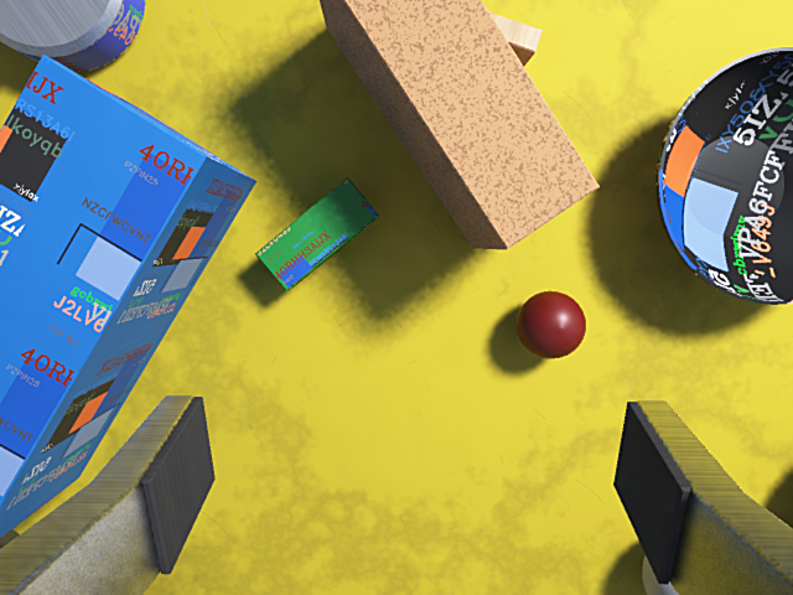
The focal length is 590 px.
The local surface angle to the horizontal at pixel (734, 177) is 0°.
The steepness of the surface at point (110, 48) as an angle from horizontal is 90°.
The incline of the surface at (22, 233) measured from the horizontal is 0°.
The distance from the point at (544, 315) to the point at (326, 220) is 13.3 centimetres.
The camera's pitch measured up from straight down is 5°.
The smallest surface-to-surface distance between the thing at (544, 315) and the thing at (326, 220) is 9.9 centimetres.
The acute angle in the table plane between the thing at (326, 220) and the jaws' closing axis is 39°.
